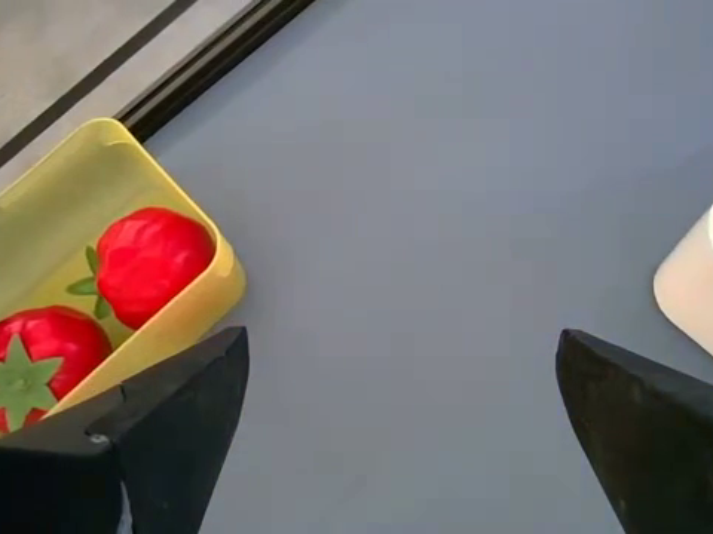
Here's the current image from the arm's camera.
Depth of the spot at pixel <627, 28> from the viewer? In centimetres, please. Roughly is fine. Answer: 32
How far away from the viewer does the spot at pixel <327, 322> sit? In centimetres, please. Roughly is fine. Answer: 29
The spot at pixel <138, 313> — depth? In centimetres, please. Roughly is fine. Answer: 25
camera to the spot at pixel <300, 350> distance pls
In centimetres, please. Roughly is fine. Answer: 28
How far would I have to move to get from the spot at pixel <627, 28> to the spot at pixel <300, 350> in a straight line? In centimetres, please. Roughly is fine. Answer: 30
